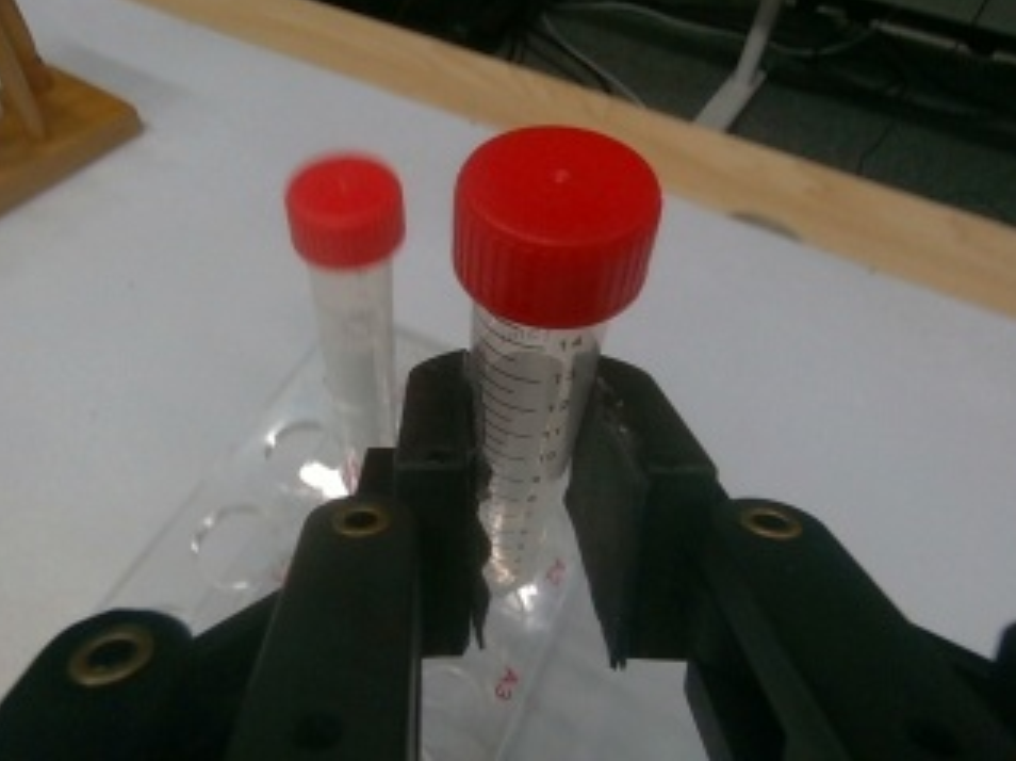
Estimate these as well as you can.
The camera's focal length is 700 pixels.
The real-world width of the red cap seen at (557, 190) is close to 1.9 centimetres.
